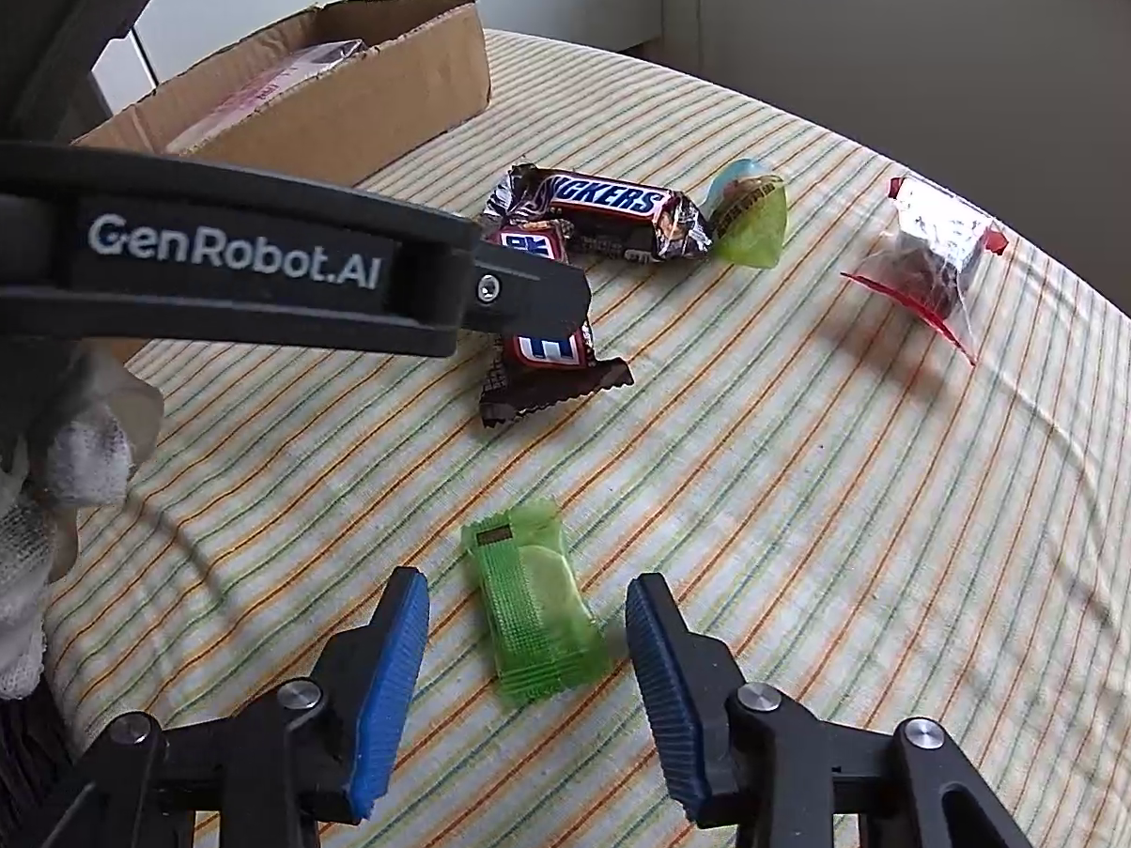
Tell me the width of the green packet seen at (546, 636) in the real world.
0.022 m
Estimate depth: the green packet seen at (546, 636).
0.124 m
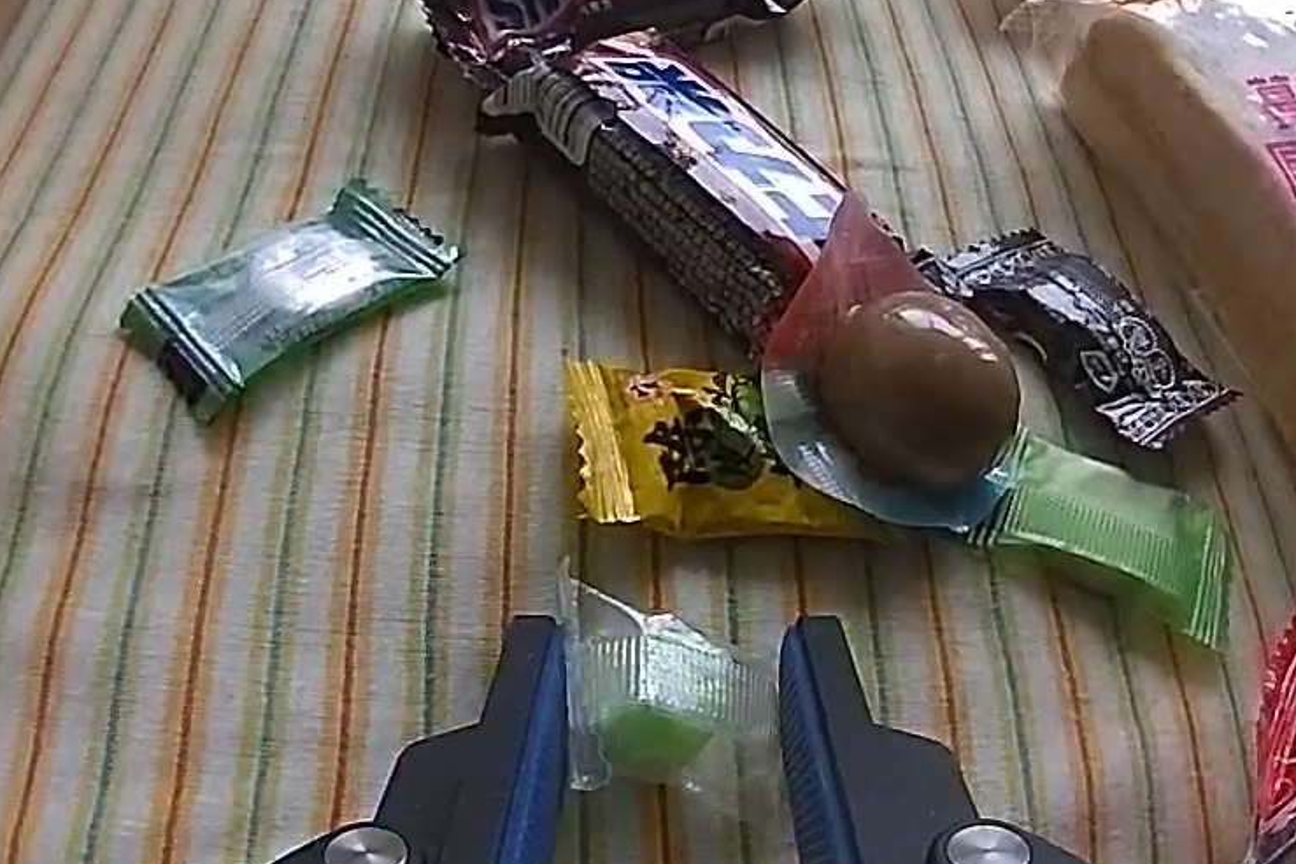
Tell me the width of the brown egg-shaped sweet in the real world.
0.028 m
Estimate depth: the brown egg-shaped sweet.
0.140 m
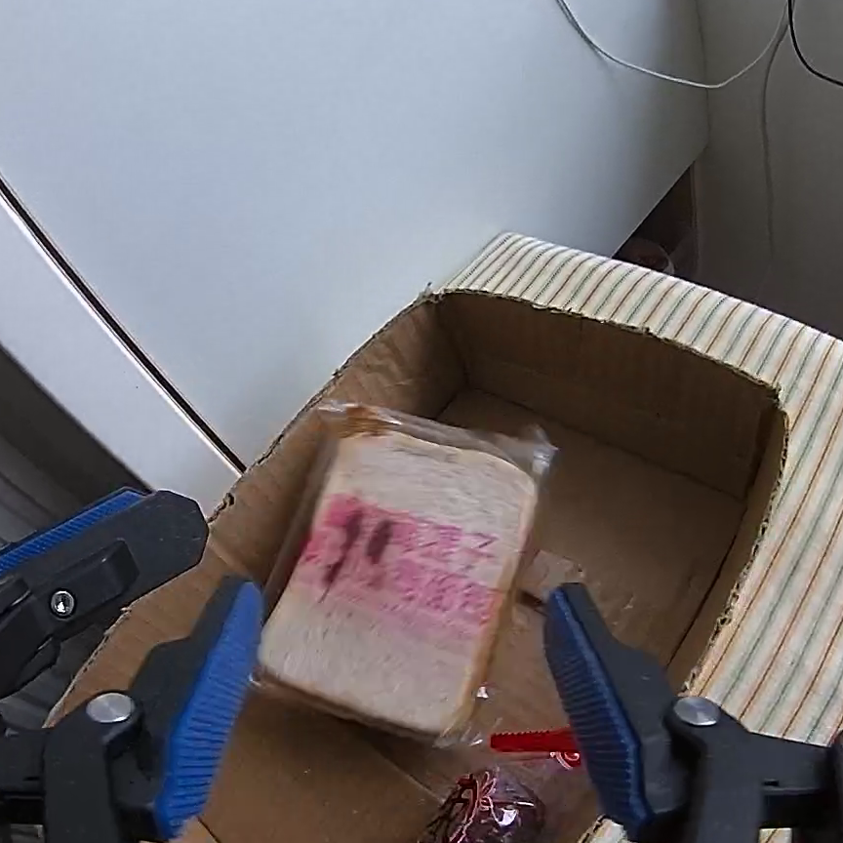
Tell me the width of the bagged bread in the real world.
0.073 m
Estimate depth: the bagged bread.
0.194 m
